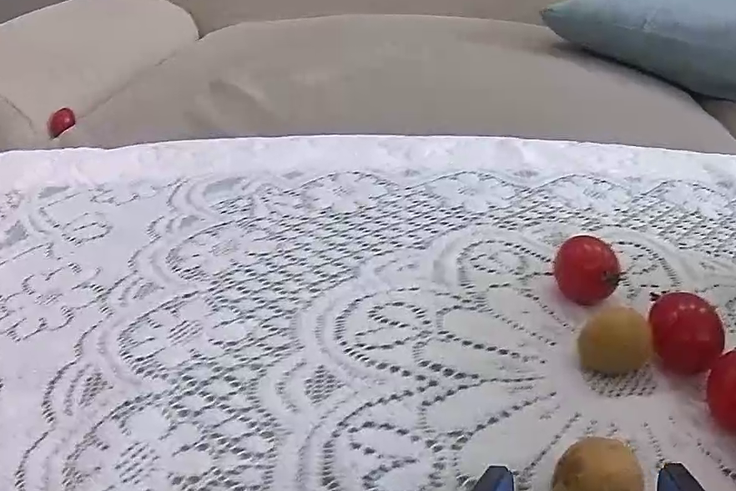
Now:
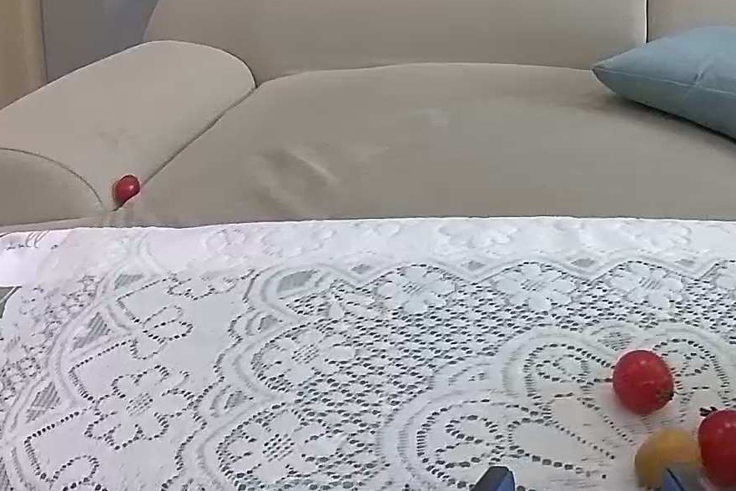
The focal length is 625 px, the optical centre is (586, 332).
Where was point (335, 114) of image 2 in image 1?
[277, 51]
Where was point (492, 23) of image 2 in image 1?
out of view
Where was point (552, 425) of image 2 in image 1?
[486, 312]
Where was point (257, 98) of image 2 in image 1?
[201, 46]
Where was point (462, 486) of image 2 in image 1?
[383, 370]
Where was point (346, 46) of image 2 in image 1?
out of view
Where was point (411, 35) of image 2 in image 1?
out of view
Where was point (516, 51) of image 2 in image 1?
[464, 6]
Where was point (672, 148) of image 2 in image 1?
[618, 87]
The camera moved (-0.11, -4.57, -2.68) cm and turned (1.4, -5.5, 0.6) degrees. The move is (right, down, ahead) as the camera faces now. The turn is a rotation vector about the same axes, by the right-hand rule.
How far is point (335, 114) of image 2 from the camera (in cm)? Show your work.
Match in image 1: (277, 51)
Lens distortion: too large to triangulate
Depth by eye ≈ 66.6 cm
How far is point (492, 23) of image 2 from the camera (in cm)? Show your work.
Match in image 1: out of view, so can't triangulate
Depth by eye ≈ 103.3 cm
